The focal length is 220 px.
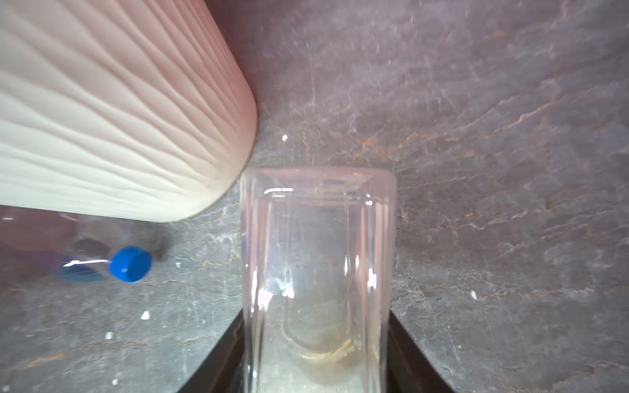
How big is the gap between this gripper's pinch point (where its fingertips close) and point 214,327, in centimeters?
17.7

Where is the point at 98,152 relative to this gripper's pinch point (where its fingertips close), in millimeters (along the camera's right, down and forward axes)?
(-128, -72, 40)

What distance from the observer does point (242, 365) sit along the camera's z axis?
81 mm

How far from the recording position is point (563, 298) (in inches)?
6.73

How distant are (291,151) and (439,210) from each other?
0.164m

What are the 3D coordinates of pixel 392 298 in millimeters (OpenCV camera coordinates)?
(73, 89, 196)

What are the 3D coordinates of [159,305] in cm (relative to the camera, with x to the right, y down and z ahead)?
(-16.5, 11.7, 24.1)

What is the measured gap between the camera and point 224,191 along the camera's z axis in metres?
0.255

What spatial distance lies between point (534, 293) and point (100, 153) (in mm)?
325

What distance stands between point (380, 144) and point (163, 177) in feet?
0.675

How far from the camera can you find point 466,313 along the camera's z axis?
0.596ft

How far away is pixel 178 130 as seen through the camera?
0.543 feet

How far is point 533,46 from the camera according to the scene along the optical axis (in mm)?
229

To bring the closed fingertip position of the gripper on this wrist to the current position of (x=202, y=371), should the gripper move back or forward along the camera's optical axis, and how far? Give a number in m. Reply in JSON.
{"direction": "back", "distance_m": 0.032}

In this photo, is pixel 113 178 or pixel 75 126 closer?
pixel 75 126

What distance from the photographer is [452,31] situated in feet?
0.832

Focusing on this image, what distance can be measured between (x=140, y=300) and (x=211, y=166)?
6.69 inches

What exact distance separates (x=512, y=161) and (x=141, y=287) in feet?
1.325

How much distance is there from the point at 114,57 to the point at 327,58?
22.7 cm

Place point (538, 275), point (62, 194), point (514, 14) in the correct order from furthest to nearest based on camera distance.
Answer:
point (514, 14)
point (538, 275)
point (62, 194)

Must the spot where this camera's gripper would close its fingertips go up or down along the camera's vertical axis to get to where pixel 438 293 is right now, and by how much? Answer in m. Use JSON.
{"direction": "down", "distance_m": 0.032}

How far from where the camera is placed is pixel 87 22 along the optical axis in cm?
10.2

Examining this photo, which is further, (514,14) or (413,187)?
(514,14)

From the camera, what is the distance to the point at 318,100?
10.54 inches

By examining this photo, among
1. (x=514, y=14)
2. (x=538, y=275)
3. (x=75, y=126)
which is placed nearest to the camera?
(x=75, y=126)

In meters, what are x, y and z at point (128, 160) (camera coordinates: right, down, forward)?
(-0.125, -0.019, 0.151)
